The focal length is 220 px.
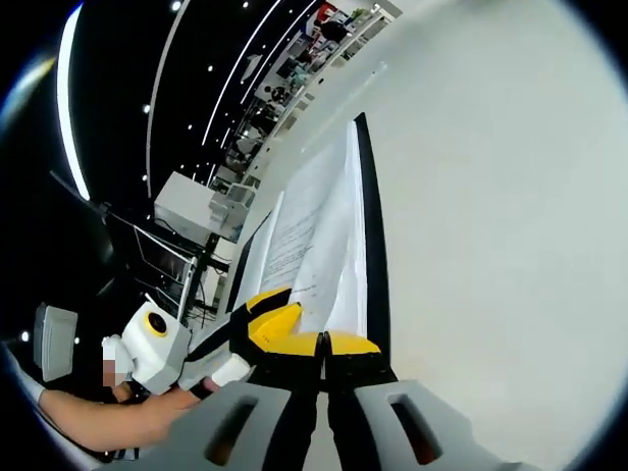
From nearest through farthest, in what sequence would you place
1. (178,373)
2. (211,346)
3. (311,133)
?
(178,373), (211,346), (311,133)

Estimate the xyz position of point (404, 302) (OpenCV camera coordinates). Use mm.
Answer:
(48, 36, 104)

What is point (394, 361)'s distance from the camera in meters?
0.090

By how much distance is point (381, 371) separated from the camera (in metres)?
0.065

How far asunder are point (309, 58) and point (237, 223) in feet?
12.082

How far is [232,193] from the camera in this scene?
332.0 cm

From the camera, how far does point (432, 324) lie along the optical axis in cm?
8.3

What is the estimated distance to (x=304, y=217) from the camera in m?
0.251

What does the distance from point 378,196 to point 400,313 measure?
0.093 m

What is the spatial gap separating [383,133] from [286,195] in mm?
200

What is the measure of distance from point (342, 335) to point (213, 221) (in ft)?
14.950

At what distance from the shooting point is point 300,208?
10.87 inches

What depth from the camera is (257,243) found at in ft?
1.472

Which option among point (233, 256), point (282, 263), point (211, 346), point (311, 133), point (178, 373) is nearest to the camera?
point (178, 373)

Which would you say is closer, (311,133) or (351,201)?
(351,201)

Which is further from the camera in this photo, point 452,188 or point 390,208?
point 390,208

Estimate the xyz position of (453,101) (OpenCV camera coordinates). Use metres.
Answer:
(0.112, -0.110, 0.122)

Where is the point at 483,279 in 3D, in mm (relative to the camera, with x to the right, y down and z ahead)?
(73, 19, 70)

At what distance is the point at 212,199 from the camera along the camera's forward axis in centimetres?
366.4

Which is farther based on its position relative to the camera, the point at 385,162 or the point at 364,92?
the point at 364,92

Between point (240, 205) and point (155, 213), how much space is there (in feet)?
7.748

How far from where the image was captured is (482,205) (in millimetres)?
83

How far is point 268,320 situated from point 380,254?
9.9cm
